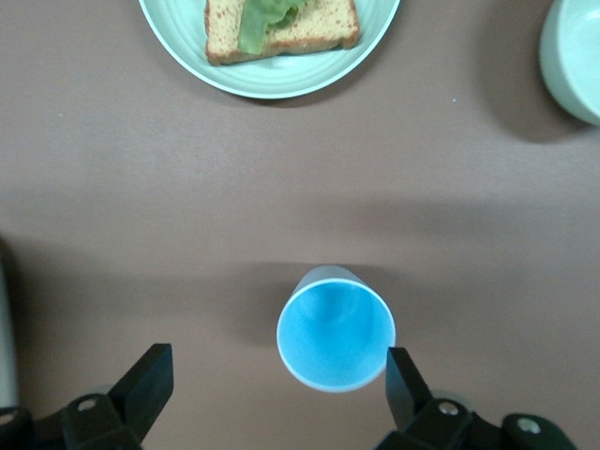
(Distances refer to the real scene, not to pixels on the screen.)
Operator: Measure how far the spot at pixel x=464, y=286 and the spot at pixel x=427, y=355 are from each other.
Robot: approx. 70 millimetres
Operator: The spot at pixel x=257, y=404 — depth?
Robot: approx. 333 millimetres
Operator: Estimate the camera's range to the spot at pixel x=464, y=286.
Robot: approx. 315 millimetres
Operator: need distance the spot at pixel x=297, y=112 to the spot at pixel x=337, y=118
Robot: approx. 33 millimetres
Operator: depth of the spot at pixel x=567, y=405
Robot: approx. 329 millimetres
